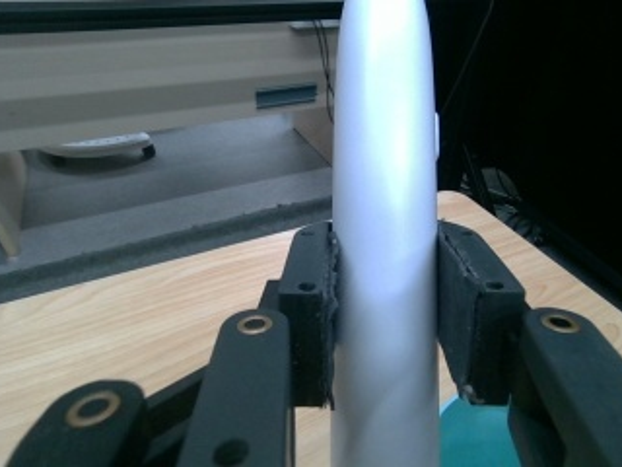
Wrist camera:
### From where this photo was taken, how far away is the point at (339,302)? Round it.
~4 inches

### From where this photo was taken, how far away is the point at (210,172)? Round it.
~67 inches

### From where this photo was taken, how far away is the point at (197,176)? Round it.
~66 inches

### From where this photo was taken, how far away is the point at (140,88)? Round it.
~47 inches

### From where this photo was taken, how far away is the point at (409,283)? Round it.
~4 inches

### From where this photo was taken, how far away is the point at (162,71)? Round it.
~47 inches

